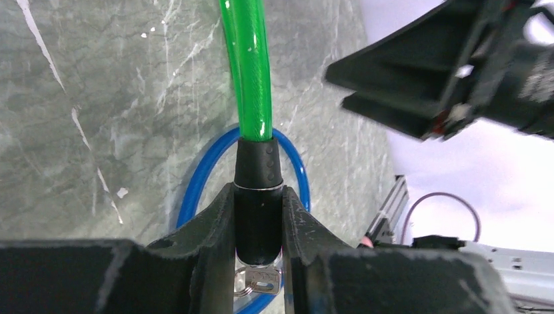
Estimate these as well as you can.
Query: Report the point-to-point distance between point (430,275) and point (509,40). (in cm) Tell me briefly.
Result: The 3D distance between point (430,275) and point (509,40) comes to 20.4 cm.
Query: Report the point-to-point distance between point (256,237) and point (207,139). (in cm) Tell me briefly.
Result: The 3D distance between point (256,237) and point (207,139) comes to 15.8 cm.
Query: Report the point-to-point distance between point (281,89) and point (443,185). (in cm) Tell me briefly.
Result: The 3D distance between point (281,89) and point (443,185) comes to 54.3 cm.
Query: closer one? point (550,195) / point (281,89)
Tell me briefly.
Result: In the comparison between point (550,195) and point (281,89), the closer to the camera is point (281,89).
Query: is point (443,185) nearer to camera compared to point (430,275)
Reply YES or NO.
Result: NO.
